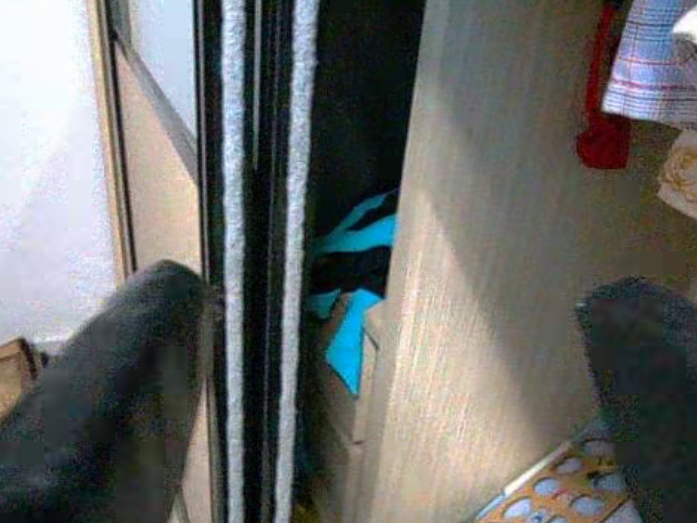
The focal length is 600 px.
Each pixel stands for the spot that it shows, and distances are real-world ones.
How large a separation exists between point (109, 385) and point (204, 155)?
1.030 ft

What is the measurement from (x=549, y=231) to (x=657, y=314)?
17.74 inches

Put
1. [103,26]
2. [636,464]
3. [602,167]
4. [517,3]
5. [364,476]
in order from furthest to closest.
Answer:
1. [103,26]
2. [364,476]
3. [602,167]
4. [517,3]
5. [636,464]

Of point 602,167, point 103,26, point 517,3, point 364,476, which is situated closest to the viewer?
point 517,3

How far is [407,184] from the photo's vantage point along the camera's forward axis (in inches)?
17.43

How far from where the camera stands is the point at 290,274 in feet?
1.226

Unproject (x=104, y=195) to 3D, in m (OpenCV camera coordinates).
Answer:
(-0.503, -0.135, 1.253)

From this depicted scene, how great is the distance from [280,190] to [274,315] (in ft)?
0.292

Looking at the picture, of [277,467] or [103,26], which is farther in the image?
[103,26]

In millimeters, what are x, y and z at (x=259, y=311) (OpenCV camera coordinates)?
(-60, 33, 404)

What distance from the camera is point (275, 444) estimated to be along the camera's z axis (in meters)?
0.442

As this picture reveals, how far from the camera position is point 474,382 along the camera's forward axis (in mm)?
565

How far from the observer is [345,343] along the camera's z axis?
55.9cm

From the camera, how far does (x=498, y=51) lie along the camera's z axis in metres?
0.413

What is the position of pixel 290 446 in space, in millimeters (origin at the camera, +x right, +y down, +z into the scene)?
(-43, 136, 443)

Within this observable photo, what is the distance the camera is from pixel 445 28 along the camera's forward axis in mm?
390

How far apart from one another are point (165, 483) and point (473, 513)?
0.658 metres

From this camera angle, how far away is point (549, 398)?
635mm

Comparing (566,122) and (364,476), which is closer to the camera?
(566,122)

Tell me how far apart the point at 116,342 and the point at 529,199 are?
0.456 m

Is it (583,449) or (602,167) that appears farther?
(583,449)

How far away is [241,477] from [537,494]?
33.3 cm

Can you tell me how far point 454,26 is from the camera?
1.286 feet
